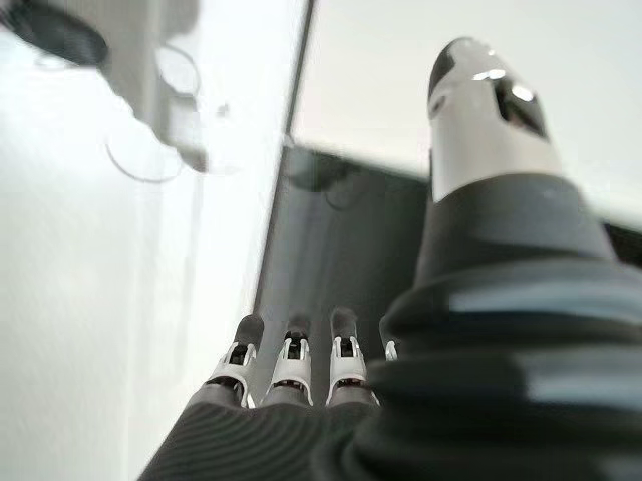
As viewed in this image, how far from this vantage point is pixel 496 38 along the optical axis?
25.7 cm

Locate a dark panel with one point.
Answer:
(342, 250)
